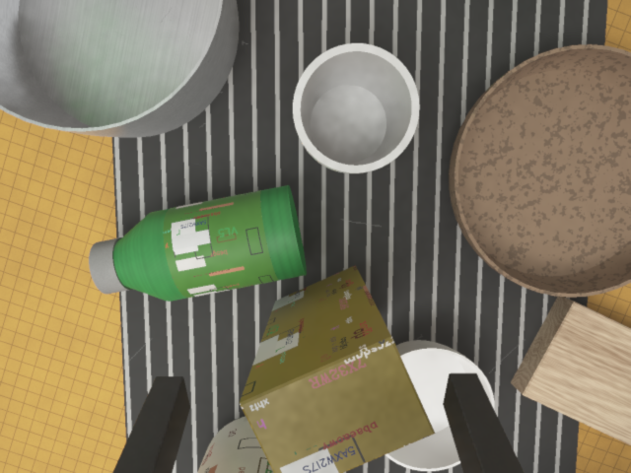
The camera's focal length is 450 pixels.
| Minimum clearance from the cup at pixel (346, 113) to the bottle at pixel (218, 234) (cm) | 2.0 |
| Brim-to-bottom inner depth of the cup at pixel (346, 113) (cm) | 5.2 |
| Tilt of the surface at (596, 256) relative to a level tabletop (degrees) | 0 |
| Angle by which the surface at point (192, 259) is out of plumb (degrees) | 85 |
